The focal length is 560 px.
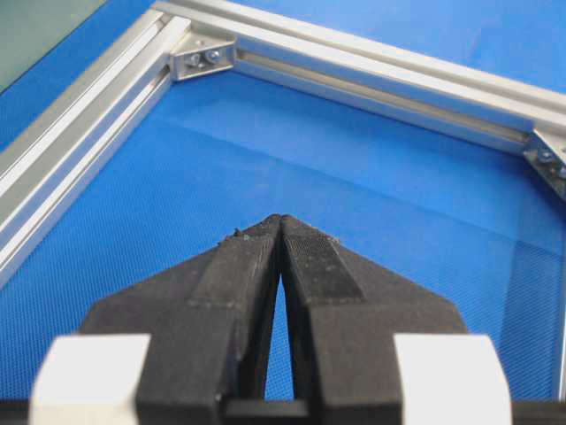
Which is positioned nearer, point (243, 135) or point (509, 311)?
point (509, 311)

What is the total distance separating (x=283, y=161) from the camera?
29.8cm

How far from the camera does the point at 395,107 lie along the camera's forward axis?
317 millimetres

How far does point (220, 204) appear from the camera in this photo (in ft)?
0.909

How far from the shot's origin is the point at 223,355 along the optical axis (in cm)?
6.7

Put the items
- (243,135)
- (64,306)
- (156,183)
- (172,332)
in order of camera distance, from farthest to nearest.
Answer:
(243,135), (156,183), (64,306), (172,332)

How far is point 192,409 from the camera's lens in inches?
2.38

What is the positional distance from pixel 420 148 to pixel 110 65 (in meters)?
0.176

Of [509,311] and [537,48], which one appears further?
[537,48]

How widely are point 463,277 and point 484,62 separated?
17.6 cm

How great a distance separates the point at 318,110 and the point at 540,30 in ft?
0.626

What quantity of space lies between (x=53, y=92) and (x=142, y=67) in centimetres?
5.7

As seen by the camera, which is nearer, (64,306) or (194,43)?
(64,306)

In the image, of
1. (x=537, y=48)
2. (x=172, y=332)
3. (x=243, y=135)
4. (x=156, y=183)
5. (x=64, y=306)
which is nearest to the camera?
(x=172, y=332)

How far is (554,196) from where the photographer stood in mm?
291

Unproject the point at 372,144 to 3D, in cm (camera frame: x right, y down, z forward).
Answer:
(5.5, -3.5, 31.0)

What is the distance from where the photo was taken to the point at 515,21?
1.319 ft

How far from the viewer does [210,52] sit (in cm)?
32.9

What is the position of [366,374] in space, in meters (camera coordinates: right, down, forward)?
(0.011, 0.019, 0.065)

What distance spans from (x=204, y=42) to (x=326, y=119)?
85 mm

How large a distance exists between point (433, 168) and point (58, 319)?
0.652ft

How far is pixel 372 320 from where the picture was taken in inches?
2.90

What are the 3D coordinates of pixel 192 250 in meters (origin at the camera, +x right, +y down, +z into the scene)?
(-0.037, 0.019, 0.259)
